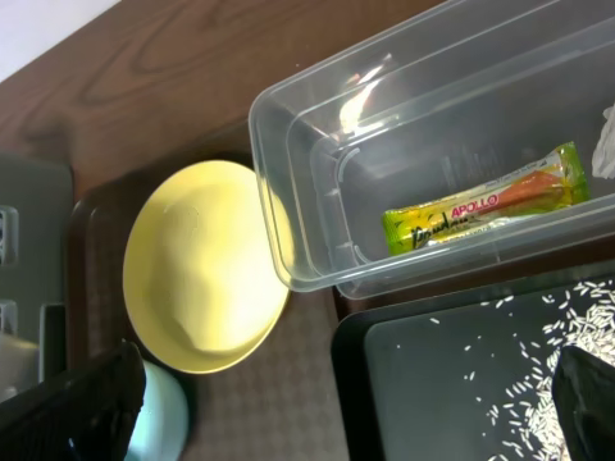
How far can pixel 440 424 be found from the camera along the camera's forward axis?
279mm

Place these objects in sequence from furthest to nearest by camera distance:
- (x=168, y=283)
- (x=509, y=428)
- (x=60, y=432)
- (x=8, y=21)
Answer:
(x=8, y=21), (x=168, y=283), (x=509, y=428), (x=60, y=432)

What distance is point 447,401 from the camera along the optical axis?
0.279 metres

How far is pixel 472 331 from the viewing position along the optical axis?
27.9 centimetres

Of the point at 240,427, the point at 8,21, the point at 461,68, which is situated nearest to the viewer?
the point at 461,68

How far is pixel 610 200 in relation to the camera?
193mm

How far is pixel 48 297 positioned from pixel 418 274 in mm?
382

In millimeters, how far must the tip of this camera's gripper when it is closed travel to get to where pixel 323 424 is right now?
251

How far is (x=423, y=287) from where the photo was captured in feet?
0.985

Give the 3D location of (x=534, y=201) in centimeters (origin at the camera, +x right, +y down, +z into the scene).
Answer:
(14.8, -1.9, 25.8)

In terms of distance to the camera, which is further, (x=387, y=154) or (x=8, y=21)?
(x=8, y=21)

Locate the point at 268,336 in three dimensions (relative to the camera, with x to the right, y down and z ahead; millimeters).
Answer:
(-32, 89, 353)

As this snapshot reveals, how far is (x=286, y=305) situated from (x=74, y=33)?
0.475 m

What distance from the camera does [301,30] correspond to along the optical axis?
393 millimetres

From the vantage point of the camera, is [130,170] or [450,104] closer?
[450,104]

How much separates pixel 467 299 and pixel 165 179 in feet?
0.971

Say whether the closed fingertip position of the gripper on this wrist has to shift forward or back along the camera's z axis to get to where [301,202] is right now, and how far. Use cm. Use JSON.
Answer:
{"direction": "forward", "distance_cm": 19.1}

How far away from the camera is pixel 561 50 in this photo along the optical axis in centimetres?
27.5

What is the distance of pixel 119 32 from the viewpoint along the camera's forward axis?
518 mm

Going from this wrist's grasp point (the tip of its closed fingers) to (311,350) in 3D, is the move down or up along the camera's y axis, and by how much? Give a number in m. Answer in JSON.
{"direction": "down", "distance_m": 0.061}

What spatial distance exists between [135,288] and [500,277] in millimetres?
330

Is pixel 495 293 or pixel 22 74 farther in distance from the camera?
pixel 22 74

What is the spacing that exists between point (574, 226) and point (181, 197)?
1.104 feet

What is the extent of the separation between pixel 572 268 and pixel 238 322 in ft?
0.859

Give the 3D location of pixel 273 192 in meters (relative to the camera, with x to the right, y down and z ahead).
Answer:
(-0.020, -0.023, 0.255)

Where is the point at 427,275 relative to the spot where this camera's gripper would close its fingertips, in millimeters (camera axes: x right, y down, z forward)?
(80, -1, 204)

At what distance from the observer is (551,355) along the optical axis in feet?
0.833
